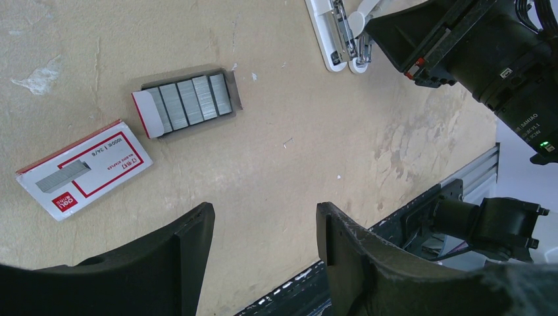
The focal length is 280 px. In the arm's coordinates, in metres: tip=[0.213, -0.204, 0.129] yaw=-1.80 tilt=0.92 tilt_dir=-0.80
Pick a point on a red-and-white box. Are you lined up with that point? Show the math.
Red-and-white box: at (66, 180)
Spot straight below the gripper: (192, 177)
Offset right in the image ≈ -0.087 m
Offset up in the image ≈ 0.007 m
Image right, in the arm's axes = (cos(yaw), sin(yaw)) = (cos(-1.80), sin(-1.80)) = (-0.227, -0.974)
Image up, in the arm's axes = (-sin(yaw), cos(yaw)) = (0.974, -0.227)
Move = offset right * image right + offset up * image up = -0.087 * (-0.227, -0.974) + 0.007 * (0.974, -0.227) = (0.027, 0.083) m
Target = tip + move = (0.213, -0.204) + (0.027, 0.083) = (0.240, -0.121) m
Distance to move = sqrt(0.027^2 + 0.083^2) = 0.087 m
Lined up (within 0.02 m)? 0.087 >= 0.02, so no
